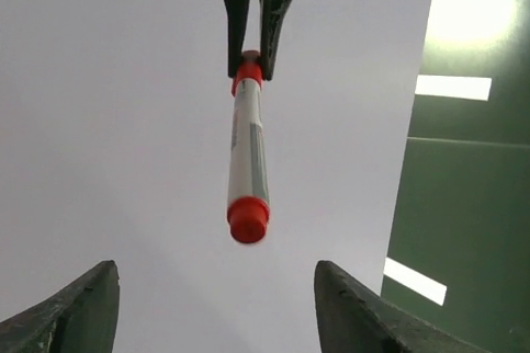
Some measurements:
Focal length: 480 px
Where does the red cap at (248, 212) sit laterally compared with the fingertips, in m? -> 0.008 meters right
